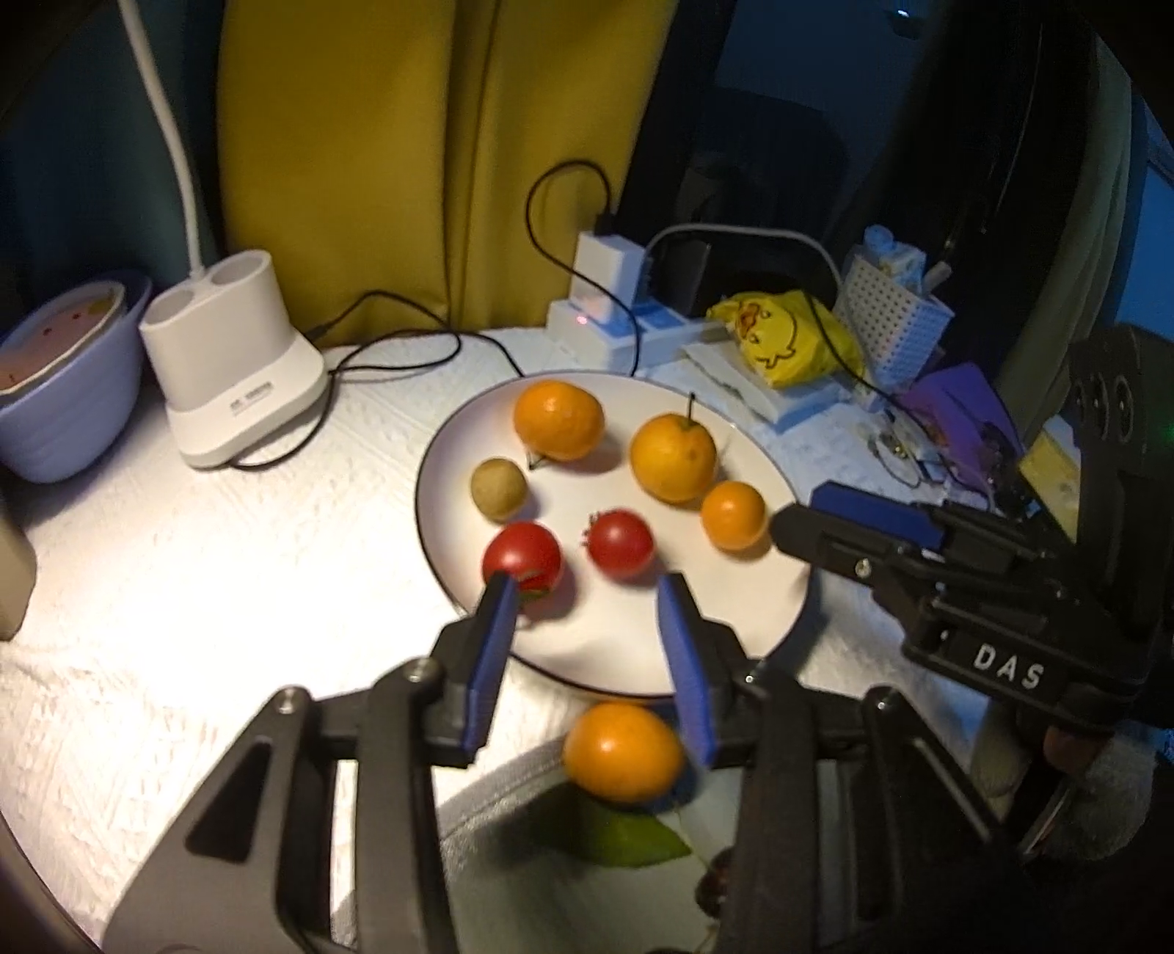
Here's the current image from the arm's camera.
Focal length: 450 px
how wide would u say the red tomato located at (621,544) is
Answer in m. It measures about 0.025 metres.
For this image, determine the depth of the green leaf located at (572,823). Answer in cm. About 11.4 centimetres.
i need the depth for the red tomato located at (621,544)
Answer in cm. Roughly 16.8 centimetres from the viewpoint.
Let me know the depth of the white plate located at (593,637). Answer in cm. Somewhere near 16.6 centimetres.
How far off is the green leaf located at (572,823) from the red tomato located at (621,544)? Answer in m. Close to 0.103 metres.
